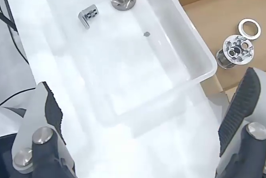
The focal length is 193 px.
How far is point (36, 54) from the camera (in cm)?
37.9
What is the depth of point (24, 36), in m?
0.390
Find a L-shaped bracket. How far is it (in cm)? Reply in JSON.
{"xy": [87, 16], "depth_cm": 39.9}
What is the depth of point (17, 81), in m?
0.985
